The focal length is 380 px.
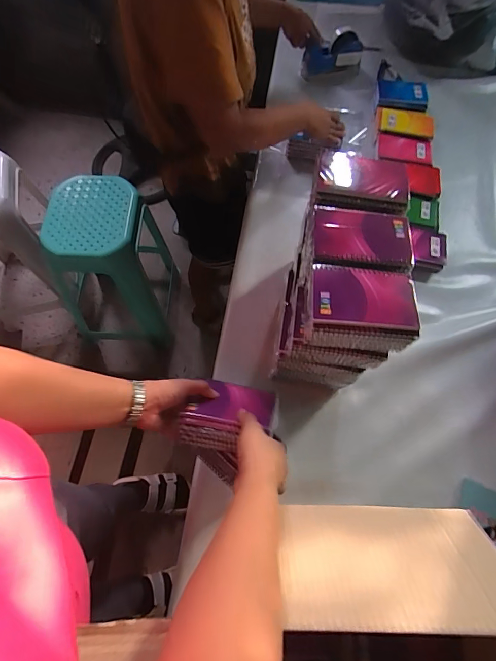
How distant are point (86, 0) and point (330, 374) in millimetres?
1352

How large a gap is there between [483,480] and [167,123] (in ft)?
2.896

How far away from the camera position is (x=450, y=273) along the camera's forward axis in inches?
32.18

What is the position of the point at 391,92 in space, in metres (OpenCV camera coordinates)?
(0.387, -0.640, 1.009)

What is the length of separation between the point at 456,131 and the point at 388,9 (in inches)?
21.66

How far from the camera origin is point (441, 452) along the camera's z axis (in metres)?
0.664

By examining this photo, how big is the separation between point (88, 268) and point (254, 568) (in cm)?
99.5

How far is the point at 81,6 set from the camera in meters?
1.164

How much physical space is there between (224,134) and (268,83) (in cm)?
57.8

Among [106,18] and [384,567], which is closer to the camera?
[384,567]

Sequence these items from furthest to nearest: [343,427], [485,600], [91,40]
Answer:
[91,40], [343,427], [485,600]

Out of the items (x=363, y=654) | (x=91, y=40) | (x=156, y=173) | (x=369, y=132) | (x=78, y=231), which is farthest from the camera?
(x=156, y=173)

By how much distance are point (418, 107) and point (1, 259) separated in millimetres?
1764

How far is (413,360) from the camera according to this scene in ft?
2.371

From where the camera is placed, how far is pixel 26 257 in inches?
48.22

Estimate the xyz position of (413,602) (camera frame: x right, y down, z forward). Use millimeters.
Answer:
(150, 248, 341)

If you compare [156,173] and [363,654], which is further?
[156,173]

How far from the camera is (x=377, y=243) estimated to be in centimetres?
50.9

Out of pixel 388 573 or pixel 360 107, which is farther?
pixel 360 107

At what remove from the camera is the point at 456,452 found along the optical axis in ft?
2.178

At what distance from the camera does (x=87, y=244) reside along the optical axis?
1.084 meters

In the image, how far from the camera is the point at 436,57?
3.595ft

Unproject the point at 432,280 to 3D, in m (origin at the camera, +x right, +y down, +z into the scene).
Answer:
(0.399, -0.108, 0.812)
